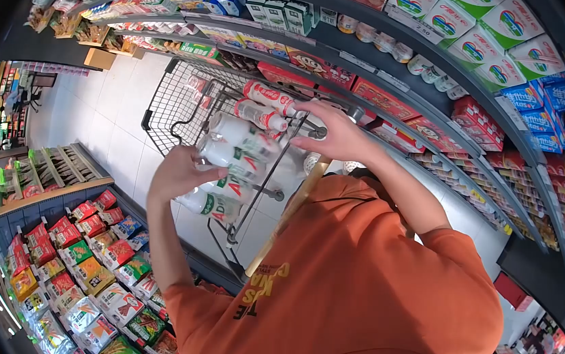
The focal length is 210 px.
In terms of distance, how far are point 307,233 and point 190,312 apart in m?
0.242

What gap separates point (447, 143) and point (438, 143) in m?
0.064

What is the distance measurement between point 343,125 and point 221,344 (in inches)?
13.81

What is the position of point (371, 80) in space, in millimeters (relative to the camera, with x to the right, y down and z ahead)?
(282, -314, 582)

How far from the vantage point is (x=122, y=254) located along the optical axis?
1.172 m

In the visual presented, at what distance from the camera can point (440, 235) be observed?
0.964ft

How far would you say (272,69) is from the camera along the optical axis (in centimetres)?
93.6

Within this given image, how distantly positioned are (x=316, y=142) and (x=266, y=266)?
217 millimetres

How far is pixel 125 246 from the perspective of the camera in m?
1.273

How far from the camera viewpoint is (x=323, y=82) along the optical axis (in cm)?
85.4

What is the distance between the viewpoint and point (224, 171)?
1.179ft

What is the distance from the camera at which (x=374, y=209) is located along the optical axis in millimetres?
388

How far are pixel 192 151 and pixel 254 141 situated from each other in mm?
109

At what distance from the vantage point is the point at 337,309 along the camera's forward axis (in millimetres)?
190

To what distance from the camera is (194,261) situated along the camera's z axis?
1.505 m

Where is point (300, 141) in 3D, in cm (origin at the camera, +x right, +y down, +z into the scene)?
(2.8, -5.7, 33.3)

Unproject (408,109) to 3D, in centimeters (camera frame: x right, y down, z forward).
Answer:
(45.1, -24.9, 63.7)

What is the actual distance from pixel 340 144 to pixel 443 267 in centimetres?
23.9
